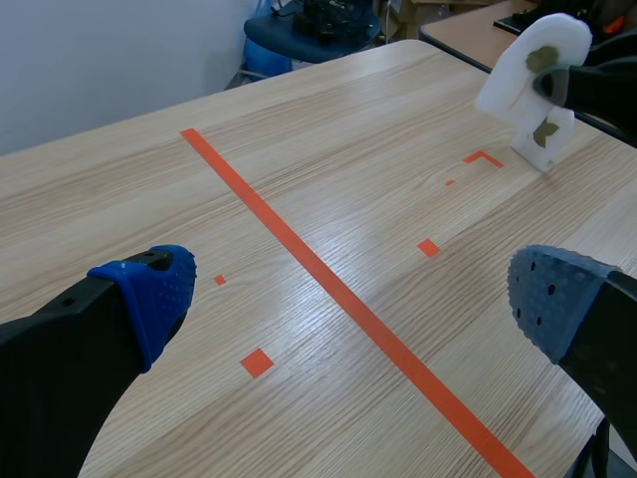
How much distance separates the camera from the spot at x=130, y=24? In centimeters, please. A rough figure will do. The spot at x=130, y=24 lies at roughly 112 cm from the camera.
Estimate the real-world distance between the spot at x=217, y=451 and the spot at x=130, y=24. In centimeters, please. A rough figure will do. distance from the spot at x=217, y=451 to the spot at x=130, y=24 is roughly 126 cm
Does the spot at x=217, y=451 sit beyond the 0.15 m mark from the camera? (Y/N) Y
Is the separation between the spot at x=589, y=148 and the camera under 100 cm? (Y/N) Y
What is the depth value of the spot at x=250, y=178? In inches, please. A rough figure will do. In this image, the depth of the spot at x=250, y=178 is roughly 18 in.
